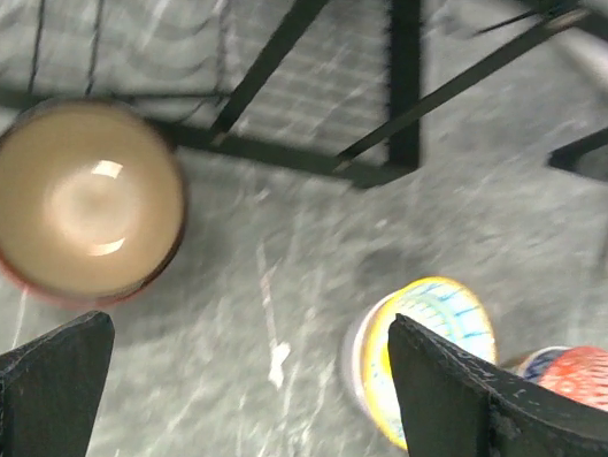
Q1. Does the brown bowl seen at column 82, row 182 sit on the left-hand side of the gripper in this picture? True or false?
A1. true

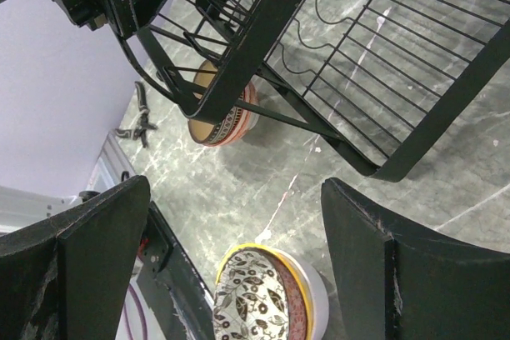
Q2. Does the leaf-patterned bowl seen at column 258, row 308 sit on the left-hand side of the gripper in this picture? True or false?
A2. false

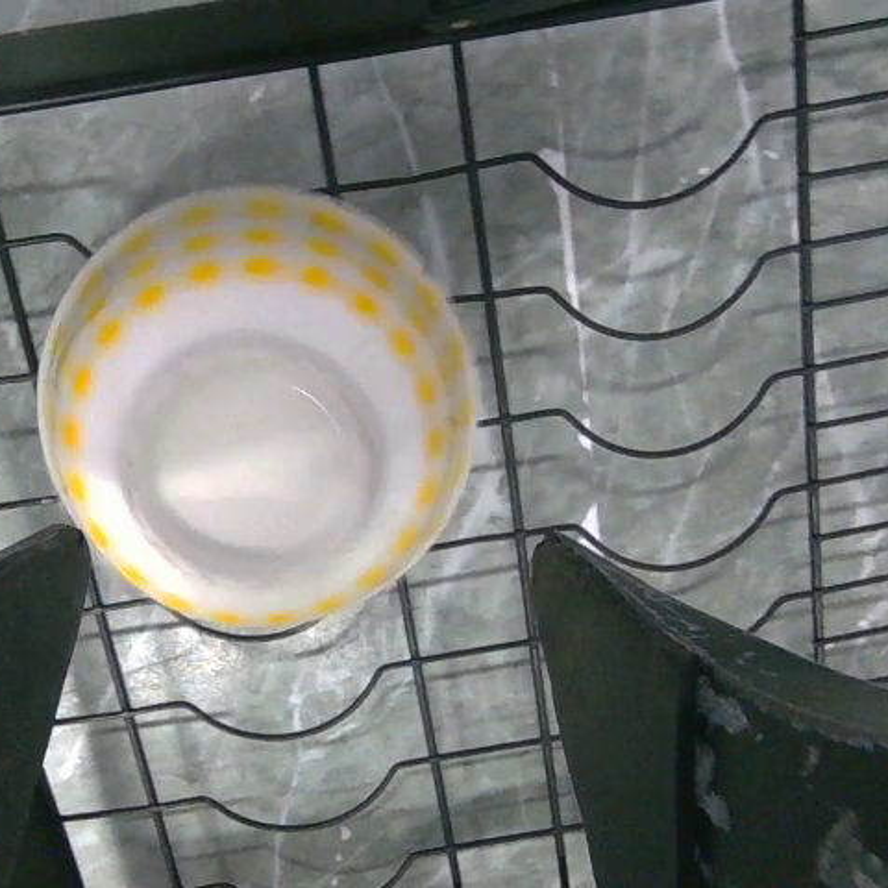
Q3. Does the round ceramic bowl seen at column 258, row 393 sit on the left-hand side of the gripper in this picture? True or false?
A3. true

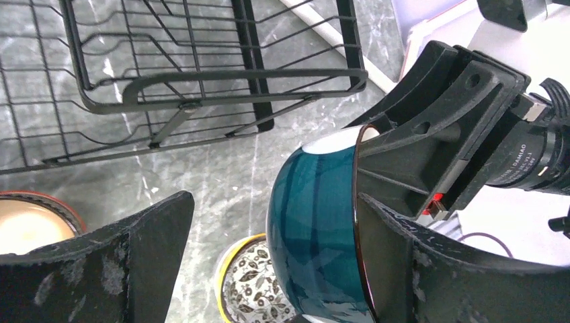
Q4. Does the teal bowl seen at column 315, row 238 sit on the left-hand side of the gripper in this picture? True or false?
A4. false

